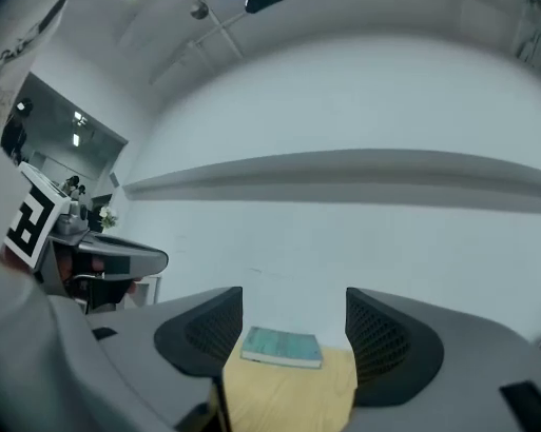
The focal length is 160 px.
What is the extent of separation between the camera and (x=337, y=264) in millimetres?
569

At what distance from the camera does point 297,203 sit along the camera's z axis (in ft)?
2.382

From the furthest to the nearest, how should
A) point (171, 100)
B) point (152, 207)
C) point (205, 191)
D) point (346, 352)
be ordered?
point (171, 100) > point (152, 207) > point (205, 191) > point (346, 352)

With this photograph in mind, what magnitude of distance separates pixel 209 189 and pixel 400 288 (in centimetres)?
117.1

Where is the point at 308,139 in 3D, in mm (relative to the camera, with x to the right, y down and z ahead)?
(159, -332, 631)

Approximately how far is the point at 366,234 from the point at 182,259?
42.12 inches

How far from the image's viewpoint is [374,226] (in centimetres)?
54.3

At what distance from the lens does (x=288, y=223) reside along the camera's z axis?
2.357ft

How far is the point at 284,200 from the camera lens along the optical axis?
0.766 metres

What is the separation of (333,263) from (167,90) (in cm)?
339.2

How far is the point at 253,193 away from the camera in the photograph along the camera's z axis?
86.9 cm

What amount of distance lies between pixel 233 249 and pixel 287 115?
752 millimetres

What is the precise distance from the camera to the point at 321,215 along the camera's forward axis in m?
0.659

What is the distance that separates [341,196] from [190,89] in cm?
261.3

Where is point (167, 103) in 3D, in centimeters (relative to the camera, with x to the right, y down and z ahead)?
(-186.1, -190.2, 220.7)

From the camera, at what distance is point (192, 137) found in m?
1.140

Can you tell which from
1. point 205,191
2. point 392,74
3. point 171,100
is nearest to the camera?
point 392,74

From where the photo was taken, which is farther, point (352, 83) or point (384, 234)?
point (352, 83)

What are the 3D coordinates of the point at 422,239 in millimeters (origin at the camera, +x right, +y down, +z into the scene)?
(566, 98, 440)

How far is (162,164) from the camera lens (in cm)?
125.2

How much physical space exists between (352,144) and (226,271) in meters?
0.830

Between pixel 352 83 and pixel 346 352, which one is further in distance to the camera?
pixel 352 83

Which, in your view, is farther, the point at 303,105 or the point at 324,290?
the point at 303,105
